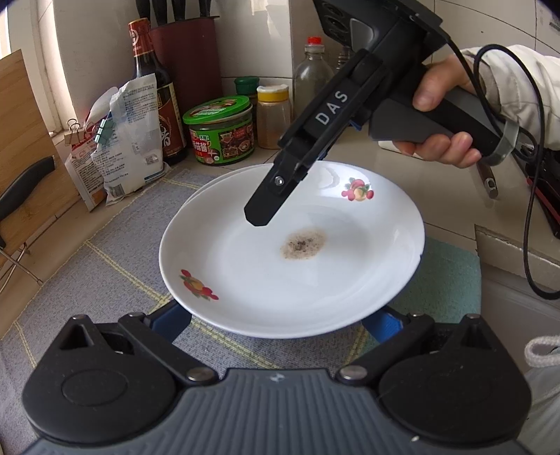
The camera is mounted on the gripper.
Operator: How far is the point at (143, 431) from where the picture was taken?
[a] 81 mm
[b] 53 mm
[c] 23 mm
[d] 35 mm
Robot: [d] 35 mm
Operator: Is it the point at (254, 139) or the point at (133, 192) that's farther from the camera?
[a] the point at (254, 139)
[b] the point at (133, 192)
Robot: [a] the point at (254, 139)
Operator: Please report the distance between the lens and the point at (326, 73).
[a] 576 mm
[b] 312 mm
Robot: [b] 312 mm
Operator: Next: the point at (493, 213) or the point at (255, 251), which is closer to the camera?
[a] the point at (493, 213)
[b] the point at (255, 251)
Robot: [b] the point at (255, 251)
Operator: If I'm looking through this camera, how far away is the point at (213, 113)?
[a] 307 mm
[b] 206 mm
Robot: [a] 307 mm
Operator: Measure how far the point at (255, 251) and the point at (254, 139) are from each other.
[a] 761 mm
[b] 159 mm
[c] 451 mm
[d] 268 mm
Robot: [d] 268 mm
Operator: Length of the straight line joining the point at (133, 192) and the point at (213, 113)?
[a] 737 mm
[b] 439 mm
[c] 155 mm
[d] 261 mm
Robot: [c] 155 mm
